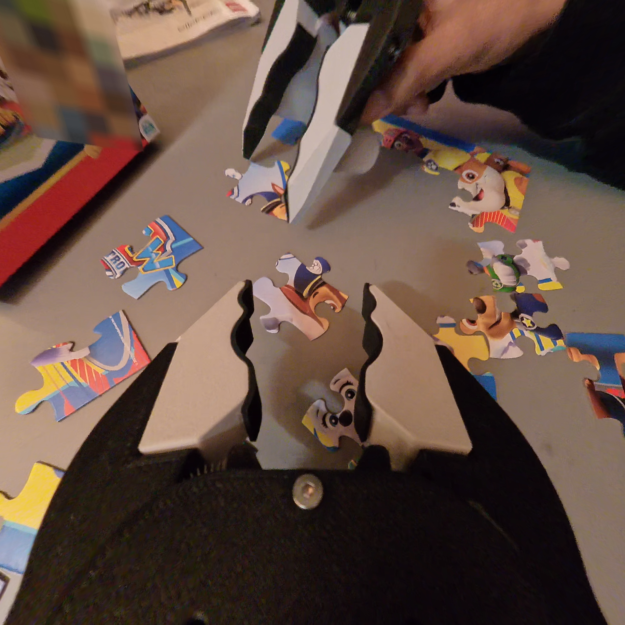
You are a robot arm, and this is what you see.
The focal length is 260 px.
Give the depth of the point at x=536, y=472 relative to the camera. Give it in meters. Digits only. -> 0.057
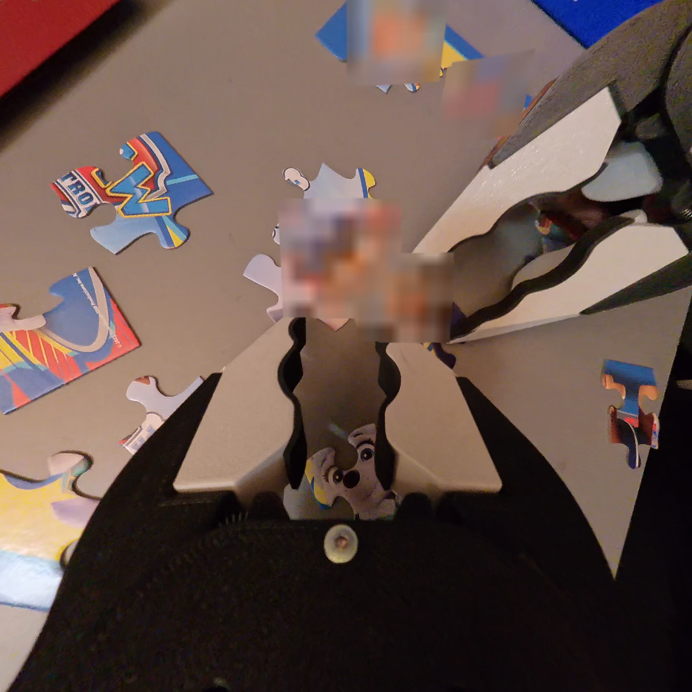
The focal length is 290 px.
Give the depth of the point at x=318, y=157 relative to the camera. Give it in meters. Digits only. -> 0.177
